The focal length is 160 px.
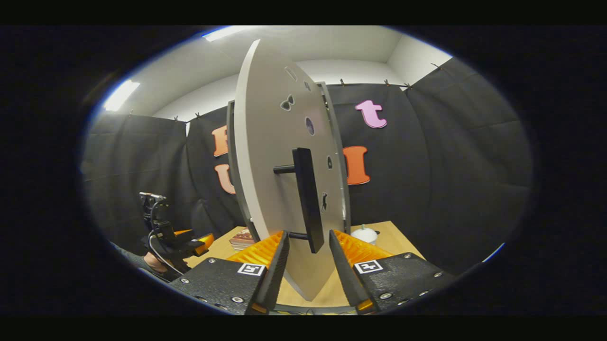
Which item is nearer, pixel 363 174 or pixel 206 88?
pixel 363 174

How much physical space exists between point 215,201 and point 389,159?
59.44 inches

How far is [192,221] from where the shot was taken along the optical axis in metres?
1.06

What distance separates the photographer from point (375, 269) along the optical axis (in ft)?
0.20

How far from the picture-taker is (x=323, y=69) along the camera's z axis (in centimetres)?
138.1

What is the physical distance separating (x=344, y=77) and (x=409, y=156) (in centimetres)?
124.1

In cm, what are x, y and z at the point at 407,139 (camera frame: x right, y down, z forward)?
(76.1, -28.8, 91.1)

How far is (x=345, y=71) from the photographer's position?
1.37m

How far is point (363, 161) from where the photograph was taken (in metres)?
1.01

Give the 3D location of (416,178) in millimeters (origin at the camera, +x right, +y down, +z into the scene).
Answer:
(841, 35, 917)

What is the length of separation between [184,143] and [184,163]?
235 mm

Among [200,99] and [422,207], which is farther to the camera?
[200,99]

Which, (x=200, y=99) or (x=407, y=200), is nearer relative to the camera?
(x=407, y=200)

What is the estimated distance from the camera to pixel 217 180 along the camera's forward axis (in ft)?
3.91

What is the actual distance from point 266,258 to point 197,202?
1.44 meters

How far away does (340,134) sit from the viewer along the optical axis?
1.02m

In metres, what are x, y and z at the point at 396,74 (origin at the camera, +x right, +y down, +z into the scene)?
(1.264, -1.558, 1.337)

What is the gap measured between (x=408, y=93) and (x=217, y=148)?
5.677 feet

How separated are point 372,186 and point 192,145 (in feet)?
5.31

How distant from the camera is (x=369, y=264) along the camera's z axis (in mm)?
69

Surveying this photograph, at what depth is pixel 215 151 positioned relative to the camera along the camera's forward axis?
1146 millimetres
